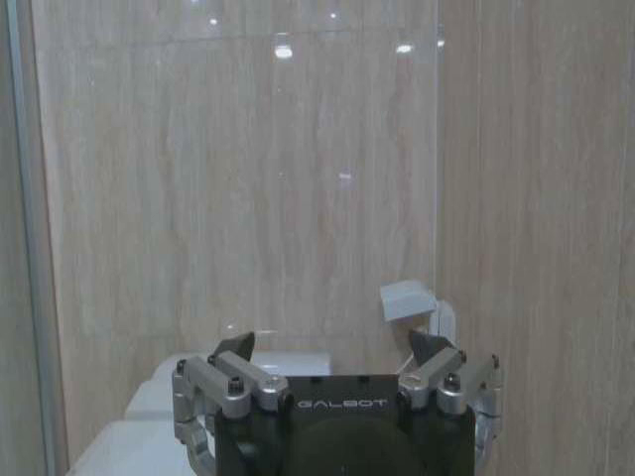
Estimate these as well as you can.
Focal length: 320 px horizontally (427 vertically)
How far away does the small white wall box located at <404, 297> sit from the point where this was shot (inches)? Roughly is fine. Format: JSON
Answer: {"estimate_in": 27}
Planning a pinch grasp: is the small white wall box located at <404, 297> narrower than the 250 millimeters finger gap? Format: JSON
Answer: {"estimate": true}
